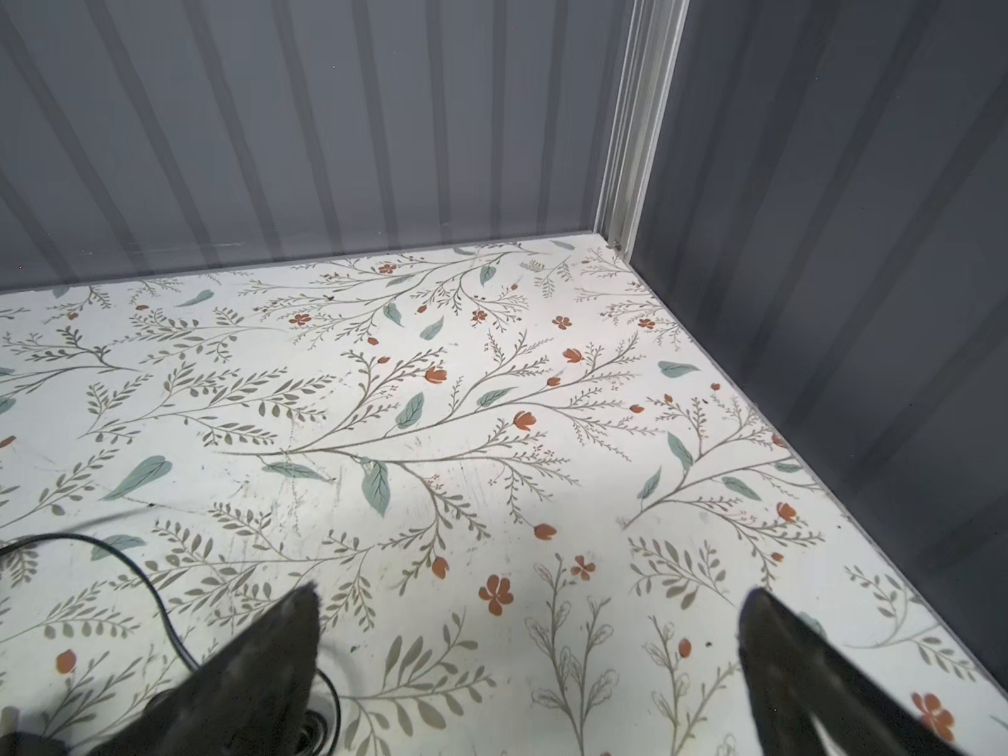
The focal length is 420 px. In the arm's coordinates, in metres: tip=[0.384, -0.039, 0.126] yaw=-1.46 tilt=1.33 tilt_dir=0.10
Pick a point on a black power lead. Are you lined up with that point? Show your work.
Black power lead: pixel (43, 537)
Where the gripper would land, going straight down: (505, 738)
Error right in the image ≈ -0.233 m
Error up in the image ≈ 0.072 m
Image right, in the arm's axes = (cos(yaw), sin(yaw)) = (cos(-1.46), sin(-1.46)) = (0.111, -0.994)
Image up, in the arm's axes = (-sin(yaw), cos(yaw)) = (0.994, 0.111)
Move = error right × image right + error up × image up = -0.233 × (0.111, -0.994) + 0.072 × (0.994, 0.111) = (0.046, 0.240) m
Goal = tip + move = (0.384, -0.039) + (0.046, 0.240) = (0.430, 0.201) m
Length of the move = √(0.046² + 0.240²) = 0.244 m
Lined up (within 0.02 m)? 0.244 ≥ 0.02, so no
